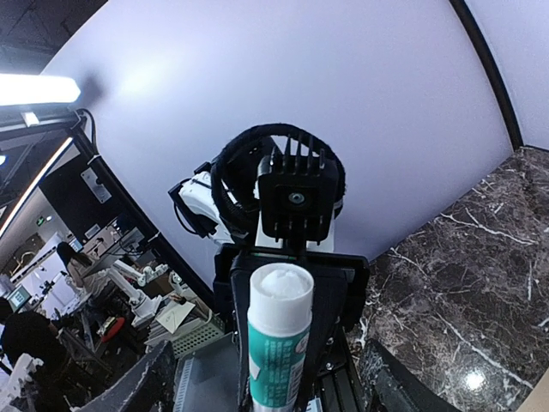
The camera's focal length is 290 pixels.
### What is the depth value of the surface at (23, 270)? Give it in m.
2.620 m

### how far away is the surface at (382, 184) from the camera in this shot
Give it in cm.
69.1 cm

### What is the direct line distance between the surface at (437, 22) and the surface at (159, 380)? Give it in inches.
33.9 in

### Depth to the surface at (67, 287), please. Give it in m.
2.974 m

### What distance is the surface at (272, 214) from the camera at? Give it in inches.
5.8 in

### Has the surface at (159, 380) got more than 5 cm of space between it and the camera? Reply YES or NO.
YES

